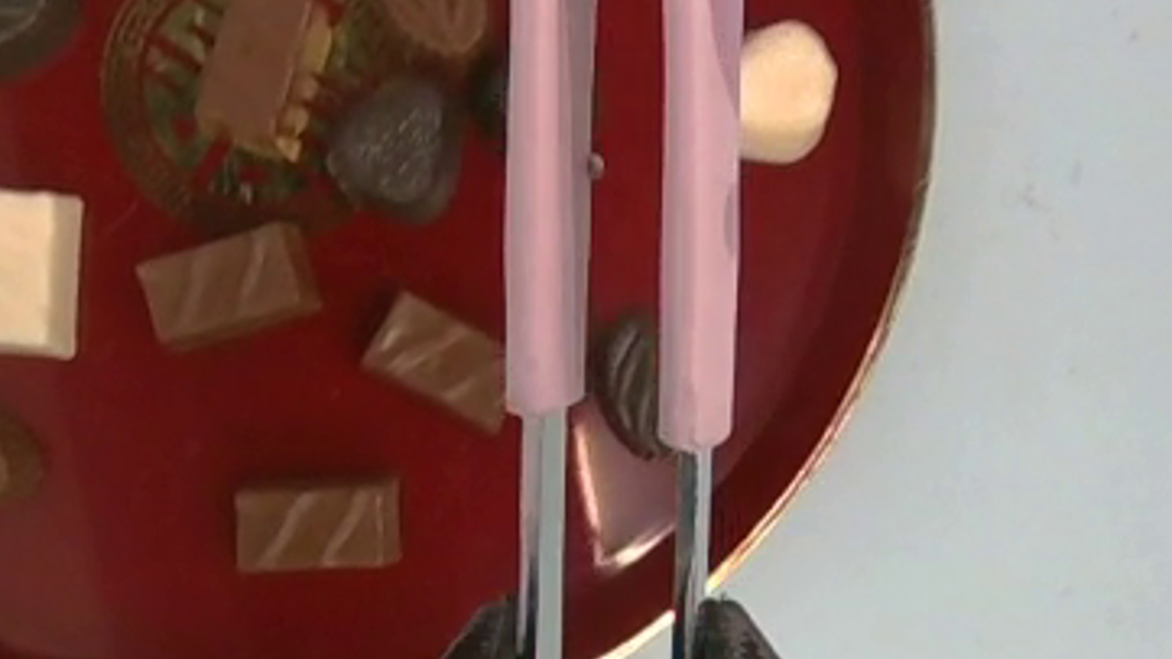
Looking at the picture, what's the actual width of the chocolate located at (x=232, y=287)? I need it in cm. approx. 2.0 cm
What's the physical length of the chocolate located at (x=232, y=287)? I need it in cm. approx. 3.6 cm
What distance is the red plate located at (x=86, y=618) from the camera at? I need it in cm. approx. 29.2 cm
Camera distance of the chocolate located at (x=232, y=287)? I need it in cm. approx. 27.6 cm
